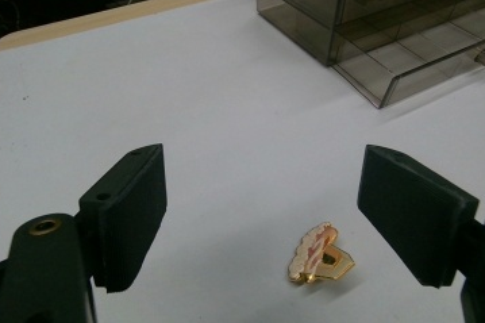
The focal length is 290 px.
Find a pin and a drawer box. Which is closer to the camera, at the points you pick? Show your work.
Pin: at (319, 254), depth ≈ 15.4 cm
Drawer box: at (391, 45), depth ≈ 27.9 cm
Comparison: 15.4 < 27.9
Closer to the camera: pin
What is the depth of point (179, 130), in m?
0.231
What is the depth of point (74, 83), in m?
0.281
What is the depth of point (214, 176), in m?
0.202
